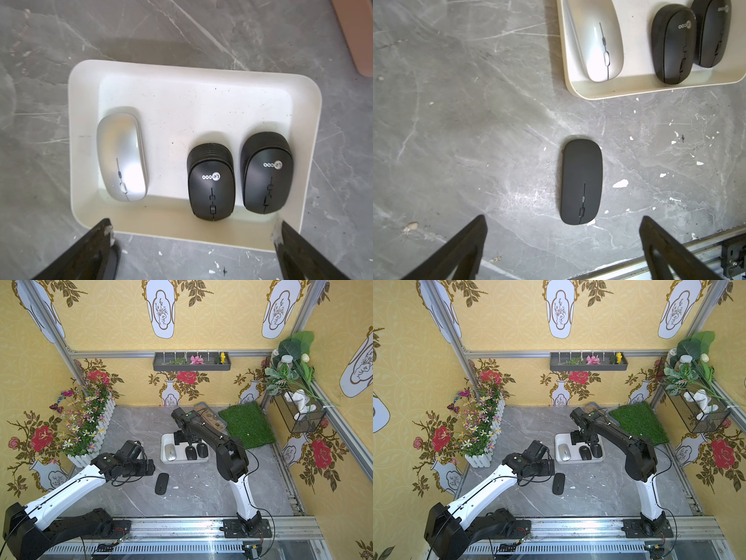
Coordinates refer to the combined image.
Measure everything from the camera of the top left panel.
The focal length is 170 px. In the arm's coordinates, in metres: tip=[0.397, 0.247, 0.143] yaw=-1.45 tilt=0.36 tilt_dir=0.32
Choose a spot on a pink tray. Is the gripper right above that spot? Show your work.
Pink tray: at (349, 33)
Going straight down, the gripper lands at: (198, 167)
Gap right in the image: about 0.167 m
Gap up in the image: about 0.143 m
Image right, in the arm's axes = (cos(yaw), sin(yaw)) = (cos(-1.45), sin(-1.45)) = (0.121, -0.993)
Image up, in the arm's axes = (-sin(yaw), cos(yaw)) = (0.993, 0.121)
Move = gap right * image right + gap up * image up = 0.167 * (0.121, -0.993) + 0.143 * (0.993, 0.121) = (0.162, -0.149) m
Goal = tip + move = (0.397, 0.247) + (0.162, -0.149) = (0.559, 0.098) m
Distance to move = sqrt(0.162^2 + (-0.149)^2) = 0.220 m
Lined up (within 0.02 m)? 0.220 >= 0.02, so no
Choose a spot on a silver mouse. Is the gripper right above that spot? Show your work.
Silver mouse: at (123, 157)
Going straight down, the gripper lands at: (198, 167)
Gap right in the image: about -0.096 m
Gap up in the image: about 0.005 m
Image right, in the arm's axes = (cos(yaw), sin(yaw)) = (cos(-1.45), sin(-1.45)) = (0.121, -0.993)
Image up, in the arm's axes = (-sin(yaw), cos(yaw)) = (0.993, 0.121)
Move = gap right * image right + gap up * image up = -0.096 * (0.121, -0.993) + 0.005 * (0.993, 0.121) = (-0.007, 0.096) m
Goal = tip + move = (0.397, 0.247) + (-0.007, 0.096) = (0.390, 0.343) m
Distance to move = sqrt((-0.007)^2 + 0.096^2) = 0.096 m
Lined up (within 0.02 m)? 0.096 >= 0.02, so no
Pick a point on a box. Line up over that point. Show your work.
Box: at (83, 136)
Going straight down, the gripper lands at: (198, 167)
Gap right in the image: about -0.153 m
Gap up in the image: about 0.028 m
Image right, in the arm's axes = (cos(yaw), sin(yaw)) = (cos(-1.45), sin(-1.45)) = (0.121, -0.993)
Image up, in the arm's axes = (-sin(yaw), cos(yaw)) = (0.993, 0.121)
Move = gap right * image right + gap up * image up = -0.153 * (0.121, -0.993) + 0.028 * (0.993, 0.121) = (0.009, 0.155) m
Goal = tip + move = (0.397, 0.247) + (0.009, 0.155) = (0.406, 0.402) m
Distance to move = sqrt(0.009^2 + 0.155^2) = 0.155 m
Lined up before moving (within 0.02 m)? 0.155 >= 0.02, so no
